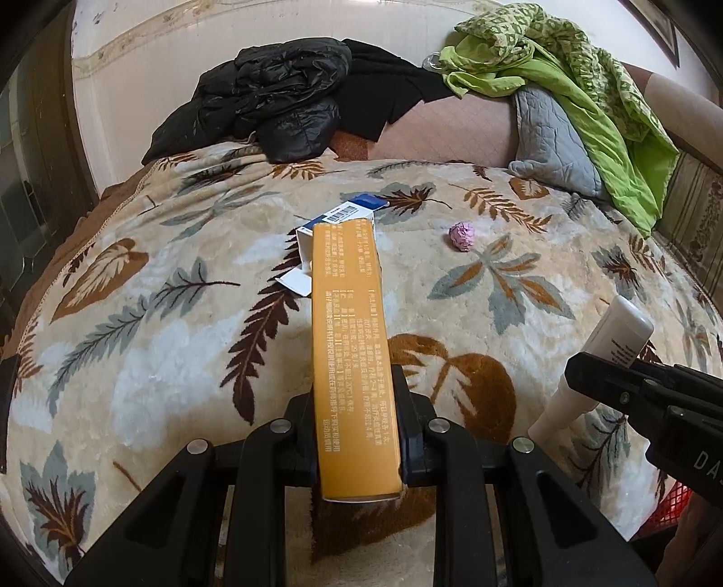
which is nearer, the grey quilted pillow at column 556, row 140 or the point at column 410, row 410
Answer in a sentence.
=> Between the point at column 410, row 410 and the grey quilted pillow at column 556, row 140, the nearer to the camera turns out to be the point at column 410, row 410.
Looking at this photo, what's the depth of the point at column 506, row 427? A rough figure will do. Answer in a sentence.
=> The distance from the camera to the point at column 506, row 427 is 14 centimetres.
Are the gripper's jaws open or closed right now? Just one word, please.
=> Closed
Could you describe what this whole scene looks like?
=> A black gripper is in front of a surface covered by a beige blanket with a brown and grey leaf pattern, with a tall orange box between its jaws. A blue and white box and a small pink ball lie on the blanket, and a white tube-like container is at the right beside another black device. Dark clothing, a grey pillow and a bright green patterned cloth are piled at the back.
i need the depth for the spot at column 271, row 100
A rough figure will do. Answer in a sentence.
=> From the lens, the spot at column 271, row 100 is about 43 centimetres away.
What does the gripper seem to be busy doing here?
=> It seems to be picking up or moving an orange box over the blanket.
